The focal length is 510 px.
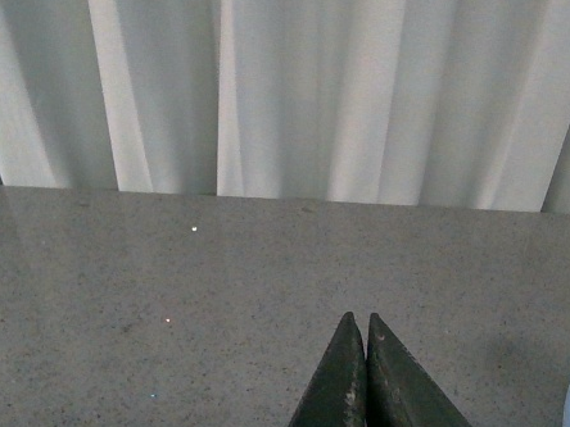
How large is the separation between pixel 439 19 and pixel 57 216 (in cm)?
50.6

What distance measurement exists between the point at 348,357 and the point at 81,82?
0.63 m

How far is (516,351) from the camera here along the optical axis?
0.45 meters

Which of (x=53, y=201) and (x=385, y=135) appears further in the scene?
(x=53, y=201)

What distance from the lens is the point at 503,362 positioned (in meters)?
0.44

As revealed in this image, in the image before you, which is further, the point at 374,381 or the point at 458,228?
the point at 458,228

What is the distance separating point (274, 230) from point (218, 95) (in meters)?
0.17

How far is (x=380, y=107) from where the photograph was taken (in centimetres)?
58.9

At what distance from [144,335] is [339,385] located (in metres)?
0.42

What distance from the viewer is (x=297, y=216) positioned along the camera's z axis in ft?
2.15

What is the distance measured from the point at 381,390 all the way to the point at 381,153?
570mm

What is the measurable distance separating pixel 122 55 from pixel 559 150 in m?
0.53

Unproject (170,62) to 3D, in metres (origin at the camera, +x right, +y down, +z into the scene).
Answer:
(-0.132, -0.175, 0.599)

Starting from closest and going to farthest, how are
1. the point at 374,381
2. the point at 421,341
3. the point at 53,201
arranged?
the point at 374,381
the point at 421,341
the point at 53,201

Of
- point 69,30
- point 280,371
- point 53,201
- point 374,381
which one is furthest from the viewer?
point 53,201

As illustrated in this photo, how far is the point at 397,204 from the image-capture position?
2.244 ft

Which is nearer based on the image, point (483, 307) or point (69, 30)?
point (483, 307)

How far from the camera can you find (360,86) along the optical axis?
0.58 m

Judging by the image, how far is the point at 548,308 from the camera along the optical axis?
0.50m

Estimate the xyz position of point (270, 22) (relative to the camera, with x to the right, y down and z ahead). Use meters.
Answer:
(-0.015, -0.202, 0.546)

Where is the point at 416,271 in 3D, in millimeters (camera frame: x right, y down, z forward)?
(144, 63, 553)

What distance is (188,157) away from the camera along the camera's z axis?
2.228 feet

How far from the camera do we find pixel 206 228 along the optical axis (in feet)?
2.05
